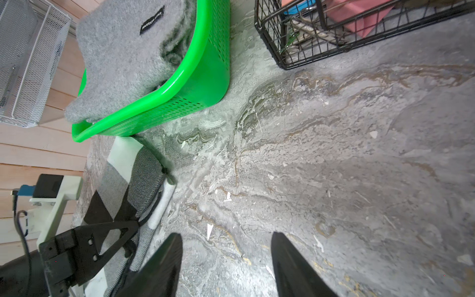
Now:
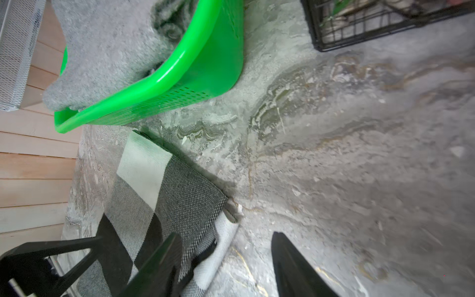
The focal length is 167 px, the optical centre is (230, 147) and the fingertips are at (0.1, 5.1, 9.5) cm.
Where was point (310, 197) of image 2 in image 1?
[281, 178]
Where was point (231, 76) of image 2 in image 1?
[220, 90]
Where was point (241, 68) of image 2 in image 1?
[228, 83]
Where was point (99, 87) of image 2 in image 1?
[114, 102]
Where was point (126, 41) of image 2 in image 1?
[140, 66]
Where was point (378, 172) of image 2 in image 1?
[326, 154]
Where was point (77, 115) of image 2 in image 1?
[93, 126]
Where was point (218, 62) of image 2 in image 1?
[209, 80]
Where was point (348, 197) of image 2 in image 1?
[307, 175]
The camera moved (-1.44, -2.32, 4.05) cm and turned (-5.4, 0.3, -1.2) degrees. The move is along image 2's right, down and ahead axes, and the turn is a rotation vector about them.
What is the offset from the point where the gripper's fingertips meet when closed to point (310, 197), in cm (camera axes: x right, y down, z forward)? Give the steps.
In image 1: (281, 178)
Lens distortion: small
Corrected for the turn = (281, 178) rotated by (5.4, -0.3, 1.2) degrees = (279, 163)
Disparity in y = 163 - 197 = -34 px
Pixels from centre = 163 - 147 = 16 px
Depth = (focal length * move down - pixels from centre * move ahead) / disparity = (167 * (-2.32) - 16 * 4.05) / (-34) = (-387.44 - 64.8) / (-34) = -452.24 / (-34) = 13.3 cm
Right of the camera ~ 6.4 cm
Down from the camera ~ 3.7 cm
From the fingertips = (right, down, depth) - fingertips = (6.4, 3.7, 13.3) - (0.1, 5.1, 9.5) = (6.3, -1.4, 3.8) cm
Between the fingers? no
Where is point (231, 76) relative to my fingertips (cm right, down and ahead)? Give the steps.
In image 1: (220, 90)
Lens distortion: small
Corrected for the turn = (220, 90) rotated by (5.4, -0.3, 1.2) degrees = (220, 72)
Disparity in x = 220 - 231 = -11 px
Pixels from centre = 220 - 230 = -10 px
Depth = (focal length * move right - pixels from centre * move ahead) / disparity = (167 * (-1.44) - (-10) * 4.05) / (-11) = (-240.48 - (-40.5)) / (-11) = -199.98 / (-11) = 18.2 cm
Right of the camera ~ 0.2 cm
Down from the camera ~ -7.2 cm
From the fingertips = (right, down, depth) - fingertips = (0.2, -7.2, 18.2) - (0.1, 5.1, 9.5) = (0.1, -12.3, 8.7) cm
Between the fingers? no
